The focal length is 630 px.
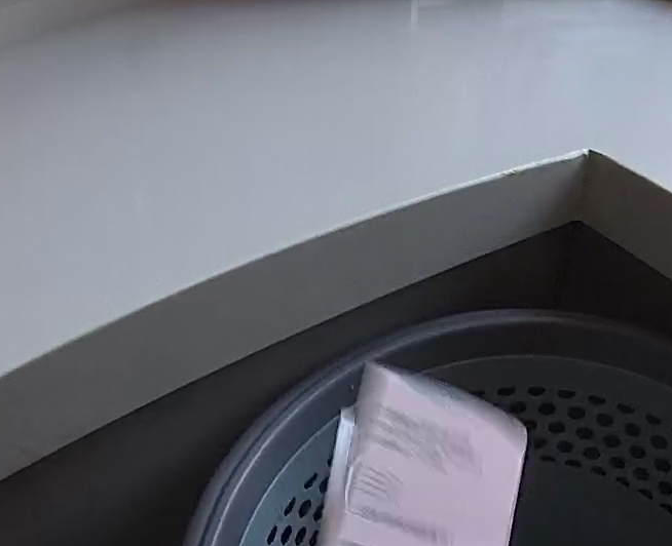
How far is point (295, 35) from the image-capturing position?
16.90 inches

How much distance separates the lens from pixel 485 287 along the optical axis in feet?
0.895

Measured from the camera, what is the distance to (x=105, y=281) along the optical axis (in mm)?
192

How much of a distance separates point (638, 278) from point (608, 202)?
0.122 feet

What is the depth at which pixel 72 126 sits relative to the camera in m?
0.317

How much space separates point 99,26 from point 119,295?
486 mm

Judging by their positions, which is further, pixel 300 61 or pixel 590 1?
pixel 590 1

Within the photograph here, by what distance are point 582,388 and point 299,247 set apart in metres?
0.156

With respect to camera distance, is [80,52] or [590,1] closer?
[80,52]

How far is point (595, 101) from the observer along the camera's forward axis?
0.317m

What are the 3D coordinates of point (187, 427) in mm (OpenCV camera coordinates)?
(-55, 55, 222)

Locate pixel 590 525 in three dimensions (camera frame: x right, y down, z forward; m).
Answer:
(0.141, 0.136, 0.307)

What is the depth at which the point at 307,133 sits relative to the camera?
27.5 cm

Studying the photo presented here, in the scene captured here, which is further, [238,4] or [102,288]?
[238,4]

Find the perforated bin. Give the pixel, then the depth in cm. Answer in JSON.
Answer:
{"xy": [652, 464], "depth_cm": 27.2}

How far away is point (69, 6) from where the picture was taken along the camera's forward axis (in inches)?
24.56

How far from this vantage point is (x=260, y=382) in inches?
9.11

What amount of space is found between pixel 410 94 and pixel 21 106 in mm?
247
